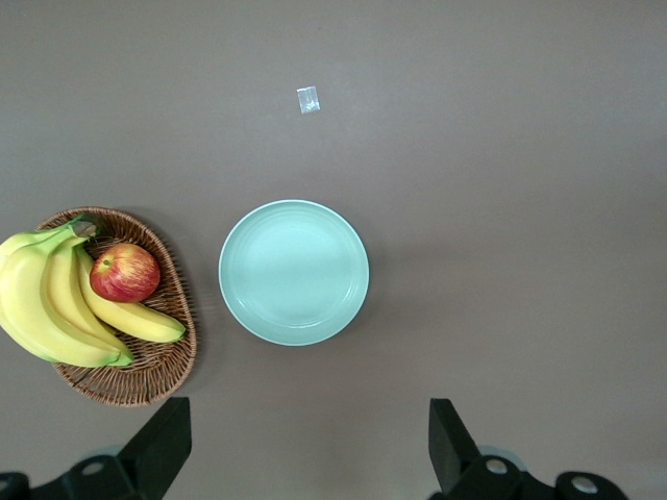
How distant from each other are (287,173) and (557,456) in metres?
0.588

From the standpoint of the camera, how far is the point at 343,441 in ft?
1.992

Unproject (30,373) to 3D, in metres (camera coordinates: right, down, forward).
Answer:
(-0.443, 0.172, 0.579)

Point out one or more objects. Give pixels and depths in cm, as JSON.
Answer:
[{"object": "small pale scrap", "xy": [306, 98], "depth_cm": 50.9}]

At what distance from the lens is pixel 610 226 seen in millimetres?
545

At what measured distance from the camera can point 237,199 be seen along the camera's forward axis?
533 millimetres

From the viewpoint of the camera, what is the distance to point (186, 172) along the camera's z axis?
20.68 inches

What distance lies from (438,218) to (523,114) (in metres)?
0.170

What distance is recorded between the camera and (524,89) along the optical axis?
0.509m

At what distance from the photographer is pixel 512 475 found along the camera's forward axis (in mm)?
100

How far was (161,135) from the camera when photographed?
0.516m

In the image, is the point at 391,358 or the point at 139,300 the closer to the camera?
the point at 139,300

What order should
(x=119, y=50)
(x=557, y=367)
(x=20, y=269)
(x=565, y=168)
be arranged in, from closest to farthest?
(x=20, y=269) → (x=119, y=50) → (x=565, y=168) → (x=557, y=367)

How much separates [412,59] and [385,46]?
0.123 ft

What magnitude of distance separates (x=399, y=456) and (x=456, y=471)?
56.1 centimetres

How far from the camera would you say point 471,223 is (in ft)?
1.781

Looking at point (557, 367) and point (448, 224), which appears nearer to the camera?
point (448, 224)

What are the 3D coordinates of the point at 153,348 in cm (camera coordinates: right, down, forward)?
(-25.6, 13.1, 56.2)
